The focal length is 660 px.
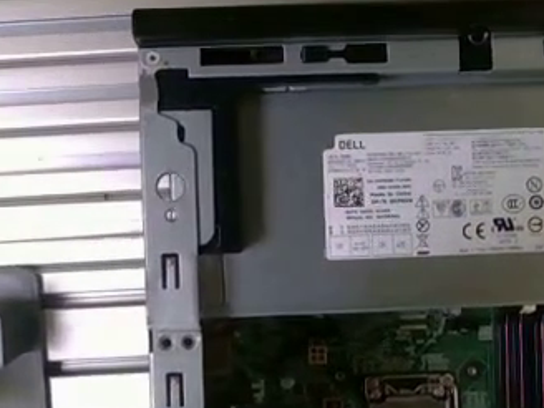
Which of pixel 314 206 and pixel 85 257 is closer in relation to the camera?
pixel 314 206

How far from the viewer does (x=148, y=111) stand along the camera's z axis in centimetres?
20.7

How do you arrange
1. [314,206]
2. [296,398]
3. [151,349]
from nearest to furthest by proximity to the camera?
[151,349] < [314,206] < [296,398]

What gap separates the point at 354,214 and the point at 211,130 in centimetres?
5.7

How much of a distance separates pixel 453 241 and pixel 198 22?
0.113 metres

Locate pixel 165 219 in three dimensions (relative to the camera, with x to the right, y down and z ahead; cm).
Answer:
(-3.4, 0.5, 20.6)

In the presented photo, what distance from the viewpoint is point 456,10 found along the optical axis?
0.721 feet

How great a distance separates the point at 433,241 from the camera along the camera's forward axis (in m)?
0.230

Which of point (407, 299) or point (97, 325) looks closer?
point (407, 299)

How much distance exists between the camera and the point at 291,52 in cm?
21.5

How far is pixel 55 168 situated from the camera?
369mm

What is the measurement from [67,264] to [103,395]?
7.9 cm

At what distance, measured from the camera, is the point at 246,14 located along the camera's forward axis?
0.213 m

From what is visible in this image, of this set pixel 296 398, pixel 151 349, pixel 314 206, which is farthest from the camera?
pixel 296 398

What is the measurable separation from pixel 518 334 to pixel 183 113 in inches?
9.99

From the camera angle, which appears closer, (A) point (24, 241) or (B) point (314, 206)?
(B) point (314, 206)

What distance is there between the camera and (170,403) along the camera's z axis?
0.205m

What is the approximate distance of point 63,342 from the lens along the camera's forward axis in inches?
14.52

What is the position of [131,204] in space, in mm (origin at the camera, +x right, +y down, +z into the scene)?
(-81, 1, 373)

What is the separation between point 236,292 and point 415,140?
0.080 m

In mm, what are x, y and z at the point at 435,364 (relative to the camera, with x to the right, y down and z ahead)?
(91, 90, 375)

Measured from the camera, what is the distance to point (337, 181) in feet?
0.743
